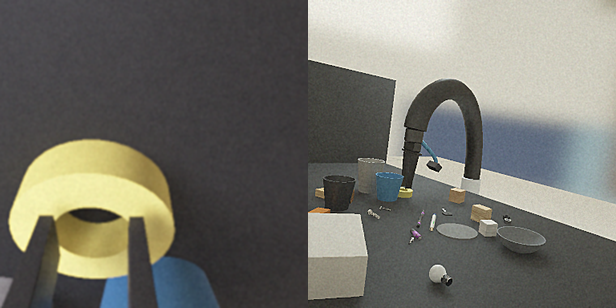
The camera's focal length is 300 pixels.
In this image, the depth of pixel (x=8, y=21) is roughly 8 cm.
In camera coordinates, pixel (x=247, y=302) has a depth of 19 cm.
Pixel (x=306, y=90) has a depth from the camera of 11 cm.
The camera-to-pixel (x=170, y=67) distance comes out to 10 cm.
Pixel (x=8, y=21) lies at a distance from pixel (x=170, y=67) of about 5 cm.
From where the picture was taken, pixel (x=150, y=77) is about 10 cm away.
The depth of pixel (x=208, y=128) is 11 cm.
